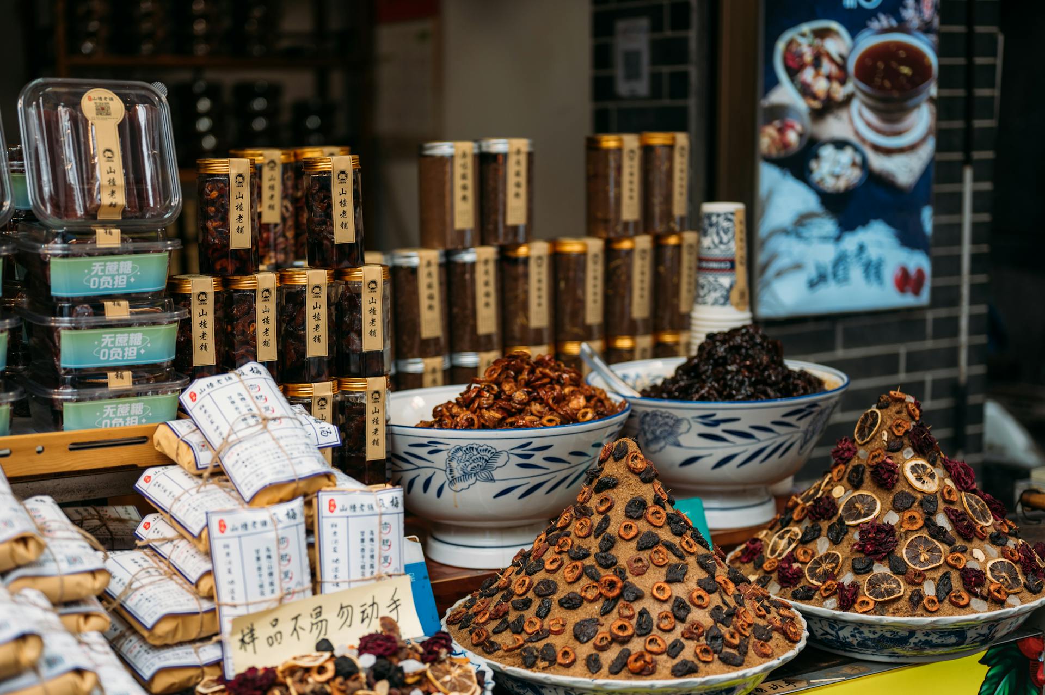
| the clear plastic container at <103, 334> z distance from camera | 5.0 ft |
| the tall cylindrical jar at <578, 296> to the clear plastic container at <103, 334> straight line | 2.5 ft |
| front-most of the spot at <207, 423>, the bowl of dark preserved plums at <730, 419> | the spot at <207, 423> |
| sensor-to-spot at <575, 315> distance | 7.0 ft |
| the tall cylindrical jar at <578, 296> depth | 6.9 ft |
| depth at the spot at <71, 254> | 4.9 ft |
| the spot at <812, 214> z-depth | 9.1 ft |
